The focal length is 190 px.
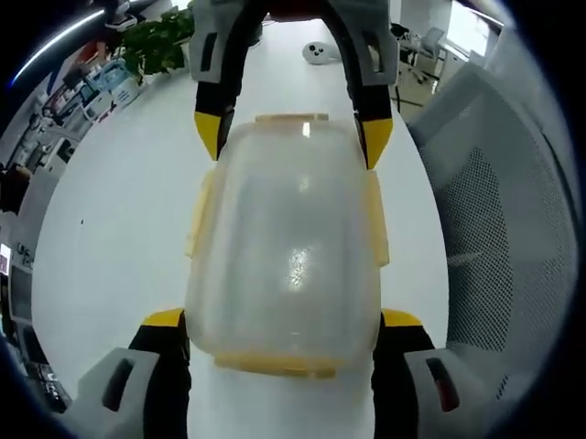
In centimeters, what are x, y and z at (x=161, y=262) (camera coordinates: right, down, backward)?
(-14.5, 4.6, -18.2)

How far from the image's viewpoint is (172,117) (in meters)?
0.305

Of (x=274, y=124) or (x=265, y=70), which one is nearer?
(x=274, y=124)

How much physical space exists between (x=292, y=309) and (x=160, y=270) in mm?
167

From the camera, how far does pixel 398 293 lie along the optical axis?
0.499 feet

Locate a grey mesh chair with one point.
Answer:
(504, 229)

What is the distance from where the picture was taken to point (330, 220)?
4.70 inches

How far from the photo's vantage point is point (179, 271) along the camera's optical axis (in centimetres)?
17.7

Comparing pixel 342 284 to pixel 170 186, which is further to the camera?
pixel 170 186

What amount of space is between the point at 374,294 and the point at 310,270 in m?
0.041

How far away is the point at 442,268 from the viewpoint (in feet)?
0.507

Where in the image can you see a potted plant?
(155, 41)

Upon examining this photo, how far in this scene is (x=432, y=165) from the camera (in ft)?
0.723

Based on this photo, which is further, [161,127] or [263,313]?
[161,127]

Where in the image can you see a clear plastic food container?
[288, 247]

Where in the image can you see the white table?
[119,219]

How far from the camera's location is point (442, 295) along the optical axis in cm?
14.3

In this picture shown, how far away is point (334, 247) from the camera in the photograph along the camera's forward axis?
0.369 ft

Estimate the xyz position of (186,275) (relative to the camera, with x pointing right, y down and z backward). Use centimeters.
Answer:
(-10.6, 5.6, -17.4)

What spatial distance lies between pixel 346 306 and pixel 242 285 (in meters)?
0.061

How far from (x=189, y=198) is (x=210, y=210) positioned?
0.109 m
